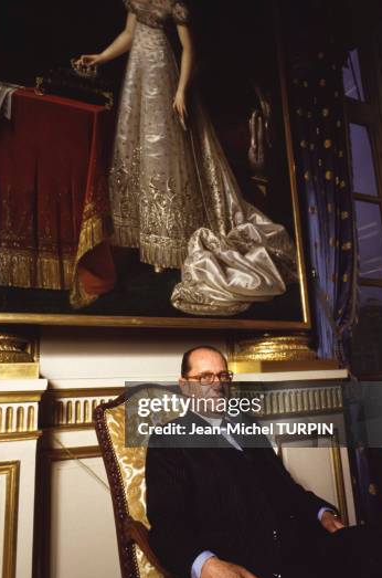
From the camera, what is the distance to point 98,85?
6.50 feet

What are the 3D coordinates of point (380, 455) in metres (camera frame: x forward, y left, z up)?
(2.29, -1.07, -0.95)

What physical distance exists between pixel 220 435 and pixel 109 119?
1.53m

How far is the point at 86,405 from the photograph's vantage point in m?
1.72

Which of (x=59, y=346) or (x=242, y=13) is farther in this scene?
(x=242, y=13)

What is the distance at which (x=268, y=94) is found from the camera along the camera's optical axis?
255cm

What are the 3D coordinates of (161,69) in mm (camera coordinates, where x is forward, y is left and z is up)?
(2163, 156, 1159)

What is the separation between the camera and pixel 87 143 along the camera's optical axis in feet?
6.20

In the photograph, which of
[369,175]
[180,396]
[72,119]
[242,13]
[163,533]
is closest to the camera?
[163,533]

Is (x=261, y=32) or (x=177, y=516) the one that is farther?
(x=261, y=32)

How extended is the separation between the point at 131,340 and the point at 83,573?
3.18 feet

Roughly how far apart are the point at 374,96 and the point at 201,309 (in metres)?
2.76

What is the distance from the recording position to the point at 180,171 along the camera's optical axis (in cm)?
209

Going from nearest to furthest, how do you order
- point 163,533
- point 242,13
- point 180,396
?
1. point 163,533
2. point 180,396
3. point 242,13

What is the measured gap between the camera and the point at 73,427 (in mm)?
1675

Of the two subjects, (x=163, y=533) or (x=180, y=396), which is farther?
(x=180, y=396)

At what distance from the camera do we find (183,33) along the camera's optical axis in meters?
2.27

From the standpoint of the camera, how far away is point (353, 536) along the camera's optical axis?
105 centimetres

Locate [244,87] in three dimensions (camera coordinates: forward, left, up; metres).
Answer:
(2.45, -0.32, 1.20)

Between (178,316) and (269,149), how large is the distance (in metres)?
1.22

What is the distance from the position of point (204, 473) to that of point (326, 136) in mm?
2305

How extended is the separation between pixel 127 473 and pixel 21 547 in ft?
1.31

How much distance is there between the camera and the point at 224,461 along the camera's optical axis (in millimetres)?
1292
